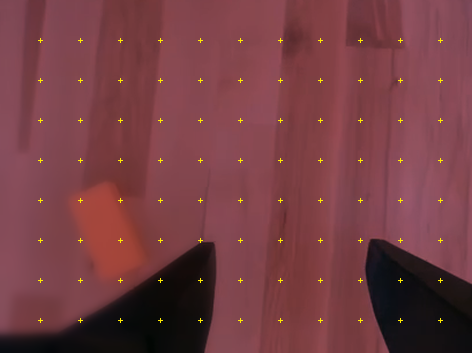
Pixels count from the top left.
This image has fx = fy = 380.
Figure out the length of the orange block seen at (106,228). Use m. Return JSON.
{"value_m": 0.061}
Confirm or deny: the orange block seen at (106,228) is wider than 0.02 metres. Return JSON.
{"value": true}
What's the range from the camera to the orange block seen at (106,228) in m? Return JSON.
{"value_m": 0.247}
